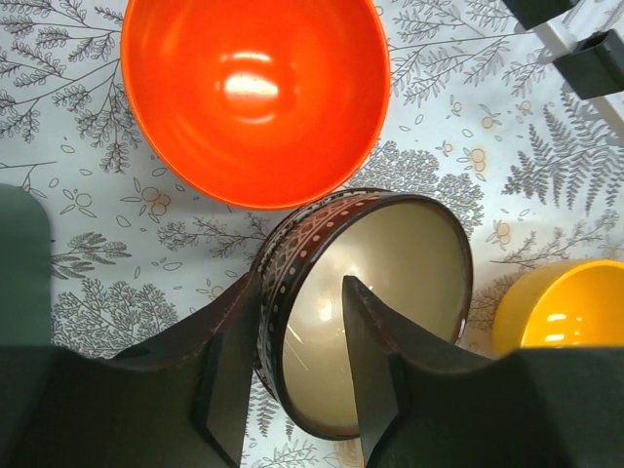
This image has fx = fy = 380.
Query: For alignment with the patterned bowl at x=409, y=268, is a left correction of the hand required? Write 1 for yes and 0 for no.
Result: 0
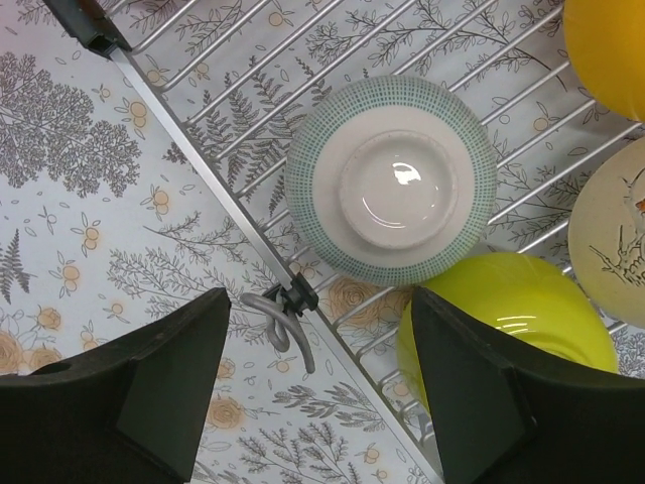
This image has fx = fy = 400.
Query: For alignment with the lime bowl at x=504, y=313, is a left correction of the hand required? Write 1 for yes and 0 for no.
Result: 0
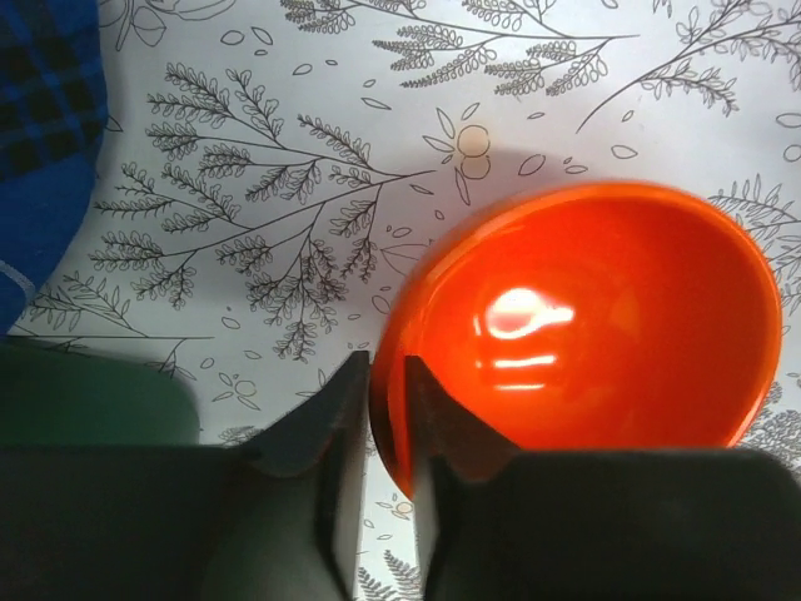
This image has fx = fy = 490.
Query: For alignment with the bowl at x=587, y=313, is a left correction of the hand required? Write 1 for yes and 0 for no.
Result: 0
